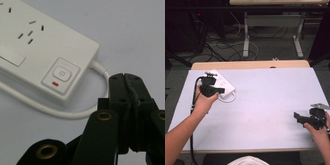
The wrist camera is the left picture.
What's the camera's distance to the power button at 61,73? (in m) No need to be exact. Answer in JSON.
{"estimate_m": 0.20}
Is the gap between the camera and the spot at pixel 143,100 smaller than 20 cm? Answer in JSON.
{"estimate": true}
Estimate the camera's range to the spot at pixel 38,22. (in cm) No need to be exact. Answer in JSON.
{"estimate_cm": 23}
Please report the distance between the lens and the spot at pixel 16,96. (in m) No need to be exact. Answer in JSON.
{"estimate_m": 0.21}
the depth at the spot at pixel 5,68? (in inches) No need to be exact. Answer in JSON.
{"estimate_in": 8}
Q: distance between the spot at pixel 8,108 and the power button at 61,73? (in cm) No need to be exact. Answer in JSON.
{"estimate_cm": 7}
